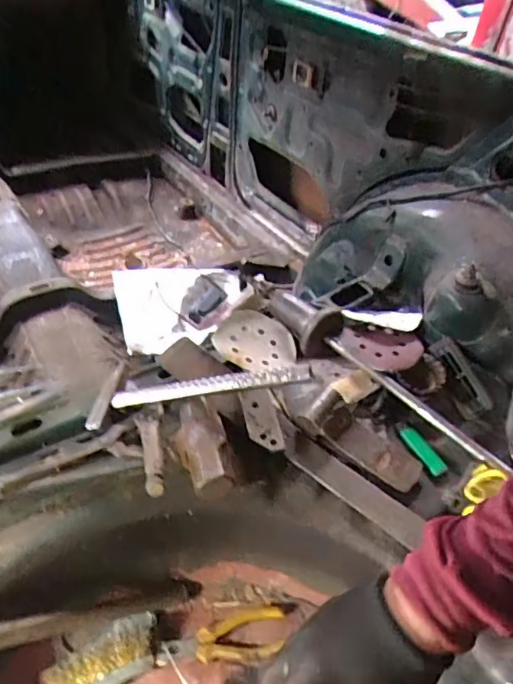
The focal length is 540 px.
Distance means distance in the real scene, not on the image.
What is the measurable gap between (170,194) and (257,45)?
0.654 metres

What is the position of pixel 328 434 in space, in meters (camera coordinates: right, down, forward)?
(0.088, 0.114, 0.661)

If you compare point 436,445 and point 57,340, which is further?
point 57,340

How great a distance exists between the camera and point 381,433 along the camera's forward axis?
0.689 m

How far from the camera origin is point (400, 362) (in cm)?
73.7

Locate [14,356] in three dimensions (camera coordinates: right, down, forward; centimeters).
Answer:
(-50.2, 2.9, 111.7)

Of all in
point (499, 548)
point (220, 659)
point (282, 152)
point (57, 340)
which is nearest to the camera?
point (499, 548)

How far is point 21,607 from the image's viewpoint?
1.860 feet

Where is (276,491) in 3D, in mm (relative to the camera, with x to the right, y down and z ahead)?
(24, 178, 641)

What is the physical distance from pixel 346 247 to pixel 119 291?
54.1cm

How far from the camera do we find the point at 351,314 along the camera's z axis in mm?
832

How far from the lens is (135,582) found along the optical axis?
66.5 centimetres

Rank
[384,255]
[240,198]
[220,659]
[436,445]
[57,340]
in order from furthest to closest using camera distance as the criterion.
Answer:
[240,198] → [57,340] → [384,255] → [436,445] → [220,659]

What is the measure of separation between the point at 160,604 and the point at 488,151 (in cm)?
77.1

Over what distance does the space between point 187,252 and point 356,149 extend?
0.717m

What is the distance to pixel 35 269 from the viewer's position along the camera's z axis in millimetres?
1301

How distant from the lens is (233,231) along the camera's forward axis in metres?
1.601

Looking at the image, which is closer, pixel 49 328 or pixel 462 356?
pixel 462 356

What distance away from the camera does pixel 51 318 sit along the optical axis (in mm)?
1139

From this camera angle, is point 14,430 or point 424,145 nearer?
point 14,430

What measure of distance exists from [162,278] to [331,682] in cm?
101.7

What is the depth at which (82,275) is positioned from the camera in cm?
158.9

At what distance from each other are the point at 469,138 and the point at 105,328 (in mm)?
818
